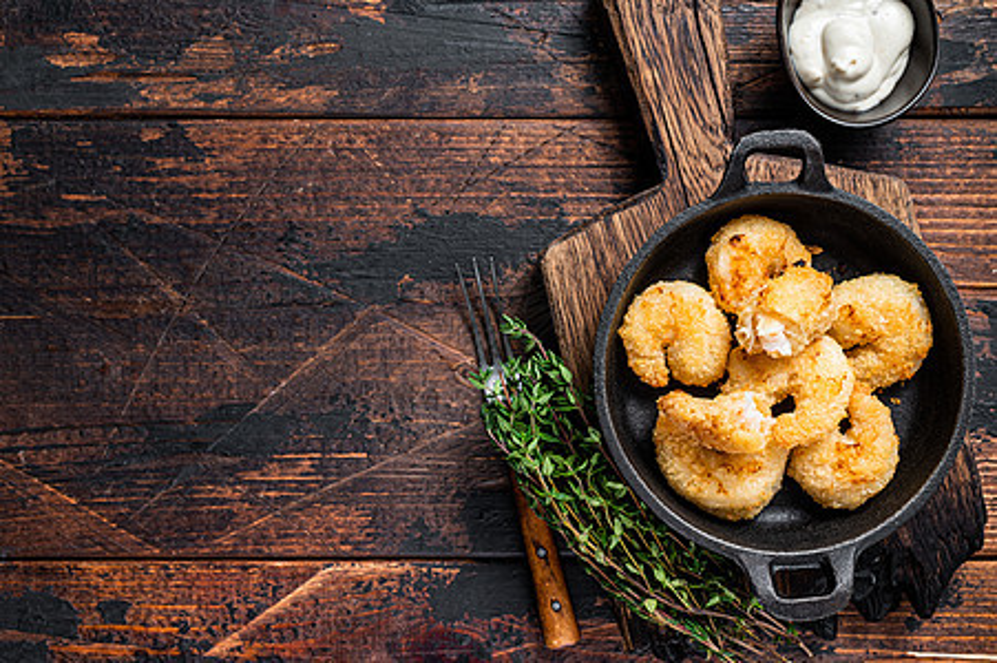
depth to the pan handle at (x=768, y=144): 25.0 in
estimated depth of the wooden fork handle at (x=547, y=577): 28.2 in
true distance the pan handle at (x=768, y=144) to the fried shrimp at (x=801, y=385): 4.6 in
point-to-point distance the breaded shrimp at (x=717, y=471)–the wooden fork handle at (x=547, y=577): 4.7 in
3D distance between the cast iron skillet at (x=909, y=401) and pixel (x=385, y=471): 11.2 in
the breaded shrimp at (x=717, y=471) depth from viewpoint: 25.8 in
